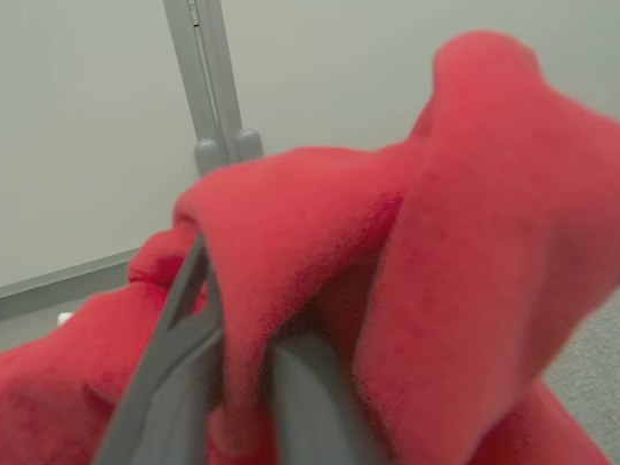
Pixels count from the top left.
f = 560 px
Query: is the spot at pixel column 297, row 97 more distant from the lens than the spot at pixel column 53, row 54
(Y/N)
Result: Y
Query: Can you tell me whether the spot at pixel column 178, row 16 or the spot at pixel column 296, row 97 is closer to the camera?
Result: the spot at pixel column 178, row 16
Query: What depth would a depth sensor at the camera report for the spot at pixel column 214, row 39? Roughly is fine.
Result: 0.78 meters
Query: Camera-to-spot at pixel column 230, row 42 range? Roughly is fine.
Result: 0.79 meters
Query: How far away from the viewer does the spot at pixel column 239, row 0 sit? Roughly is fine.
Result: 0.76 meters
